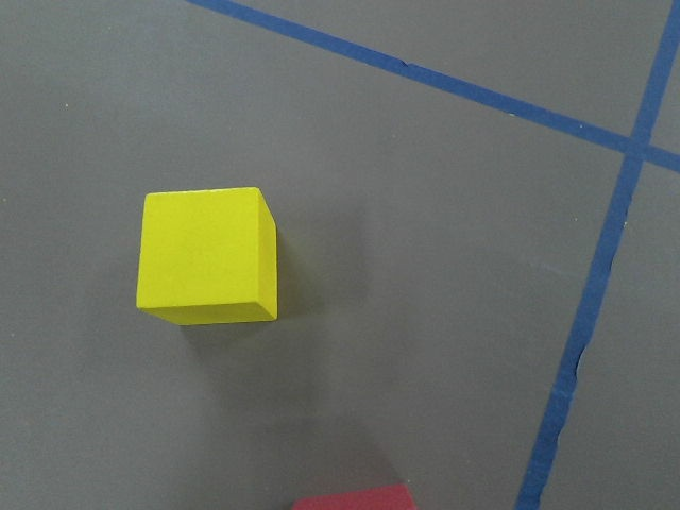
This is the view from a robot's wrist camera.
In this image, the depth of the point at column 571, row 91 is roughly 0.268 metres.
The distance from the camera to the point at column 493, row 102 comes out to 0.269 metres.
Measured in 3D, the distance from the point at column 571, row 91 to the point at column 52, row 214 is 0.289 metres.
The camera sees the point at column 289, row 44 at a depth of 0.286 metres.
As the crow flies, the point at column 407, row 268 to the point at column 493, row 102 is 0.105 metres.
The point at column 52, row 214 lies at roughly 0.266 metres from the camera.
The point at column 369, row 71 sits 0.279 metres from the camera.
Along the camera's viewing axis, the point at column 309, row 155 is 0.267 metres out.
